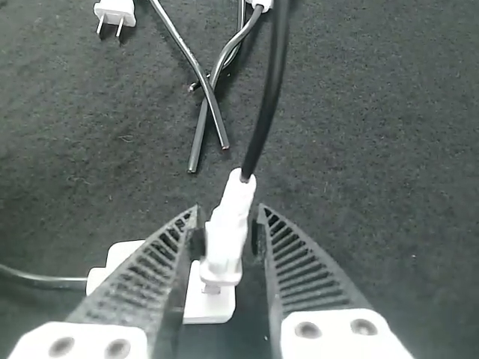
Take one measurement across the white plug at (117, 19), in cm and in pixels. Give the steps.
Real span: about 2.2 cm
Endpoints: (99, 19), (135, 19)
Span in pixels = 135 - 99 = 36 px
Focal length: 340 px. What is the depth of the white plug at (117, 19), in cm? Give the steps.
Distance = focal length * real span / span in pixels = 340 * 2.2 / 36 = 20.8 cm
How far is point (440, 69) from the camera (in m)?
0.208
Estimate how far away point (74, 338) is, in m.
0.073
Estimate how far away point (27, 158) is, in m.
0.174
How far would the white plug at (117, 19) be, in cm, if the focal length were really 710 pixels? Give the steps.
Distance = focal length * real span / span in pixels = 710 * 2.2 / 36 = 43.4 cm
